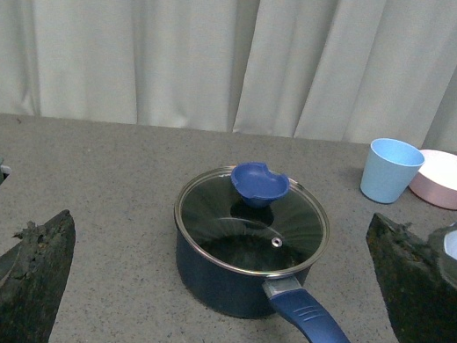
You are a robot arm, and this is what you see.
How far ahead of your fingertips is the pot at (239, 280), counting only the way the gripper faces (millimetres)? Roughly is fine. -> 150
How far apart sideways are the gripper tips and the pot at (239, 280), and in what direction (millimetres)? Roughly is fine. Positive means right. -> 40
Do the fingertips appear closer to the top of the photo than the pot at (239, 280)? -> yes
